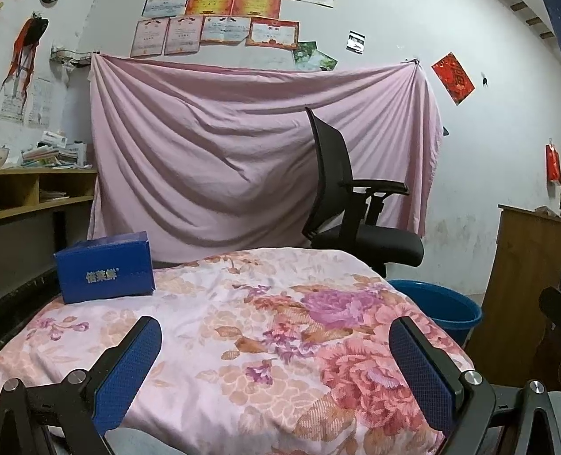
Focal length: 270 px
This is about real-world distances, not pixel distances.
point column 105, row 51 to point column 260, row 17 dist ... 91.5cm
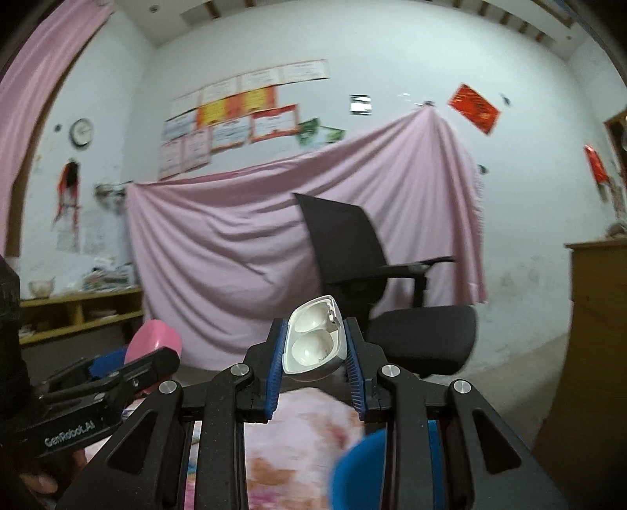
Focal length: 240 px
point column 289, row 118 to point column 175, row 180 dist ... 72.7cm
